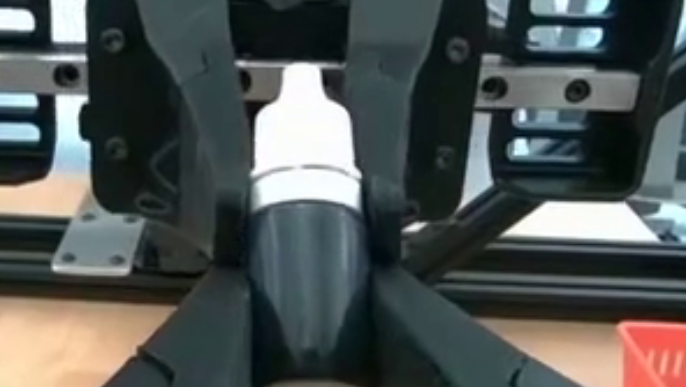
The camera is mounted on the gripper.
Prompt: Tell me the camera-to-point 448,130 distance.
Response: Point 448,130 appears at a camera distance of 171 millimetres.

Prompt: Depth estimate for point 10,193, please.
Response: The camera is separated from point 10,193 by 567 millimetres.

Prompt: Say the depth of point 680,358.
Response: Relative to the camera, point 680,358 sits at a depth of 412 millimetres.

